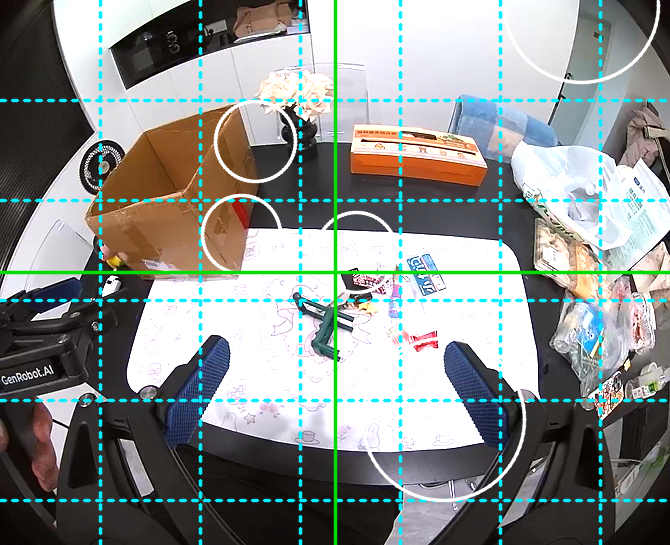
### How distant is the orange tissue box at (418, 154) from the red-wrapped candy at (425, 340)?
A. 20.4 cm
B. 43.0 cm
B.

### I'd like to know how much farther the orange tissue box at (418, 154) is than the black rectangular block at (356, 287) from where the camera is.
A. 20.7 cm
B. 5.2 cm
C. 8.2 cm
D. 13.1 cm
D.

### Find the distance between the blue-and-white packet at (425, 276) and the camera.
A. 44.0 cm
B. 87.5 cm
A.

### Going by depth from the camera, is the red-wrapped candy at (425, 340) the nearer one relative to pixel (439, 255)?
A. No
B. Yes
B.

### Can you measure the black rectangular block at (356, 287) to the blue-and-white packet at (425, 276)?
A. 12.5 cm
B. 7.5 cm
A.

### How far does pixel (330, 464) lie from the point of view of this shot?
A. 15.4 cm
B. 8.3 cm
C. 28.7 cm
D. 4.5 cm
C.

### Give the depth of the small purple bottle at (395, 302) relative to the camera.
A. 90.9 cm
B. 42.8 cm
B.

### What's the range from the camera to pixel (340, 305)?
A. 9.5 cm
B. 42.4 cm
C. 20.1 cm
B.

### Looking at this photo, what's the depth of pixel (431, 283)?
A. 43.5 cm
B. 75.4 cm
A.

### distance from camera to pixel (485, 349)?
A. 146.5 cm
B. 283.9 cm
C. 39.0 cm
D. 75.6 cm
C.

